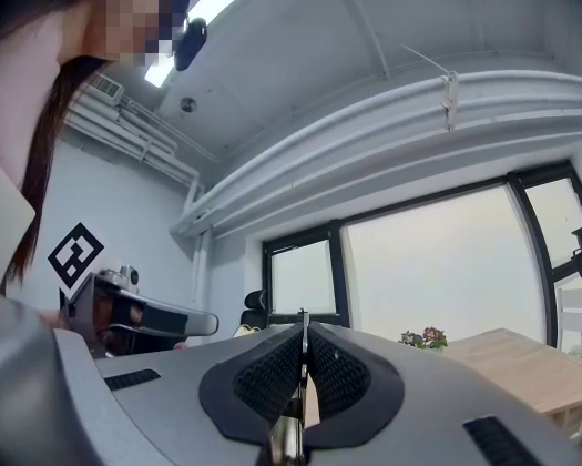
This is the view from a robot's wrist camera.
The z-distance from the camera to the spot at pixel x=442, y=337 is 46 cm.
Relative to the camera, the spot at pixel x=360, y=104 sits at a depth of 75 cm.
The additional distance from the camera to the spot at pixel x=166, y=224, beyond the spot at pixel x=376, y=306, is 87 cm.
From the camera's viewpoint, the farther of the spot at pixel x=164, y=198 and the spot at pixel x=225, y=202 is the spot at pixel x=164, y=198.
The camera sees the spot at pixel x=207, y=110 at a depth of 184 cm.
